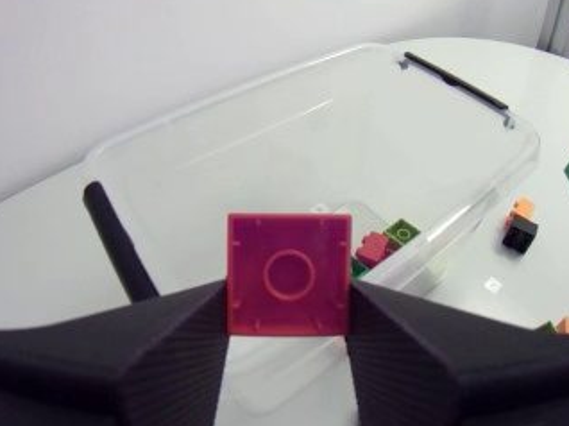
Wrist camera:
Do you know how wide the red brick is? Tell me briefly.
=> To grasp the red brick, the gripper must open about 32 millimetres.
